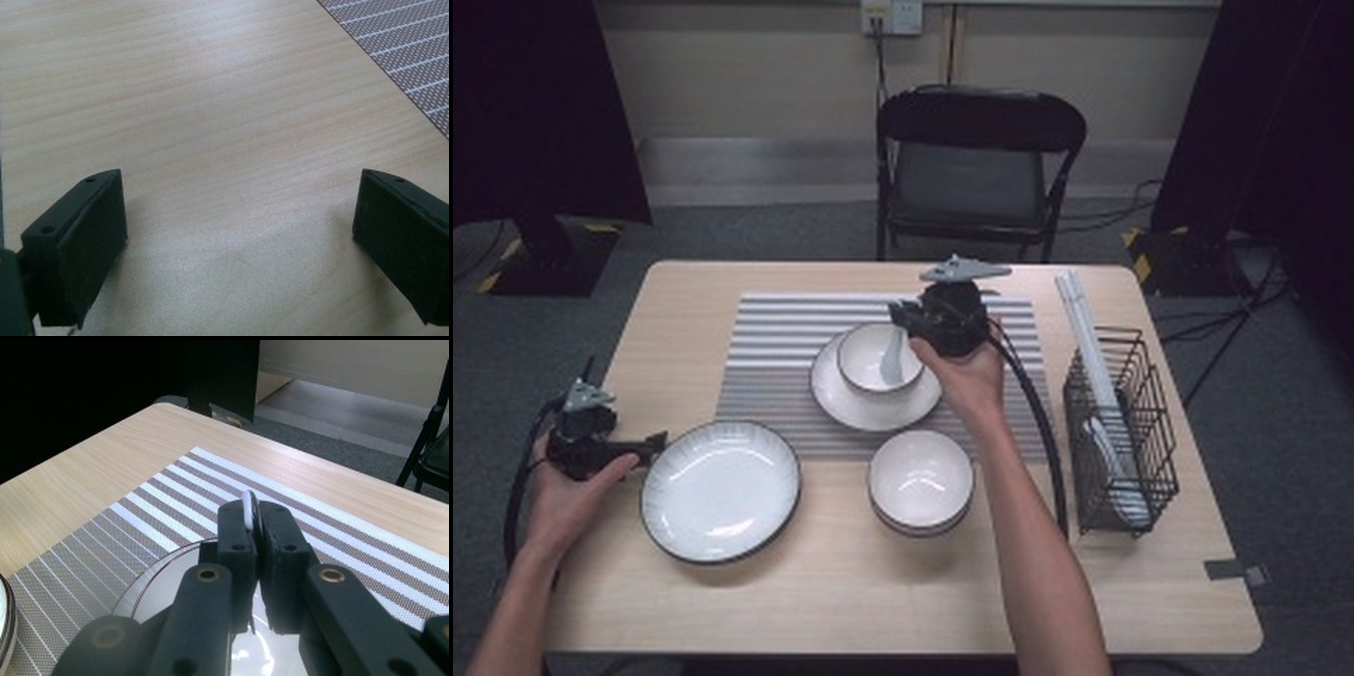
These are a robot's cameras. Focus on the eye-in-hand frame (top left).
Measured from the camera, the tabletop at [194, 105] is 5.1 inches away.
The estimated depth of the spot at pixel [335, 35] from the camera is 6.1 inches.
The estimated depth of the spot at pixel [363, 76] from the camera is 5.6 inches.
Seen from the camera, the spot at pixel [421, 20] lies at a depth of 6.5 inches.
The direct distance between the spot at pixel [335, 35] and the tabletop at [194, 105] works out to 3.3 inches.
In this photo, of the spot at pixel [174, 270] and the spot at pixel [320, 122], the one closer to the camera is the spot at pixel [174, 270].
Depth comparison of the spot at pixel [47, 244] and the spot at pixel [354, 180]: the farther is the spot at pixel [354, 180].
